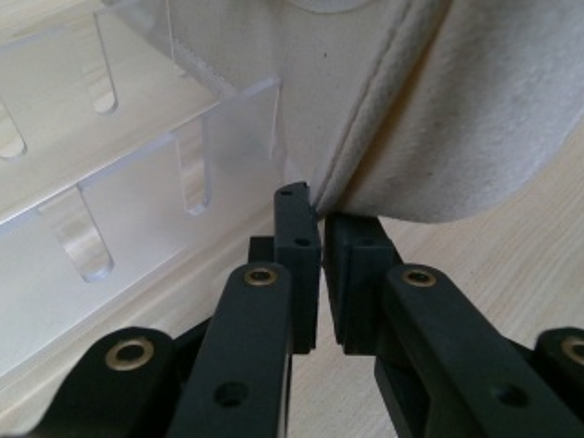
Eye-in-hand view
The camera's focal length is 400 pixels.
Q1. how far the cloth bag at (471, 101) from the spot at (221, 210)
Report lengths in inches.
A1. 4.3 in

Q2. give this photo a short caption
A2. gripper pinching beige fabric beside a clear plastic rack

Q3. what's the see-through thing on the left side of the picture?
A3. it's a clear plastic rack or holder with slots cut in it.

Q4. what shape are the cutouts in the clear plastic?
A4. they're long narrow slots with rounded ends.

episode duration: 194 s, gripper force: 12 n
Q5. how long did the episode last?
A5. 194 s

Q6. Could you figure out which of the spot at (312, 311) and the spot at (11, 108) is farther away?
A6. the spot at (11, 108)

